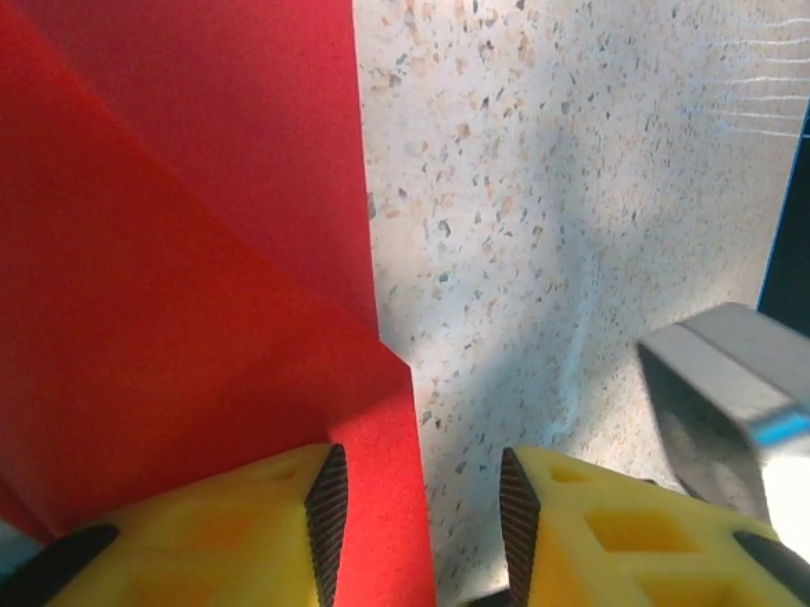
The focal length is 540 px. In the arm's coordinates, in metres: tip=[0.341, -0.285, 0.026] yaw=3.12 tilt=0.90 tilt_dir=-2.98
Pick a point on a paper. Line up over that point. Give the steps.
Paper: pixel (179, 261)
Going straight down, the gripper lands at: (371, 444)
Error right in the picture ≈ -0.030 m
Error up in the picture ≈ 0.042 m
Picture right, in the arm's axes = (cos(yaw), sin(yaw)) = (cos(3.12), sin(3.12)) = (-1.000, 0.022)
Picture up, in the arm's axes = (-sin(yaw), cos(yaw)) = (-0.022, -1.000)
Move = error right × picture right + error up × picture up = -0.030 × (-1.000, 0.022) + 0.042 × (-0.022, -1.000) = (0.029, -0.043) m
Goal = tip + move = (0.341, -0.285) + (0.029, -0.043) = (0.370, -0.328) m
Length of the move = √(0.029² + (-0.043)²) = 0.052 m
Lined up before the move (within 0.02 m)? 0.052 ≥ 0.02, so no
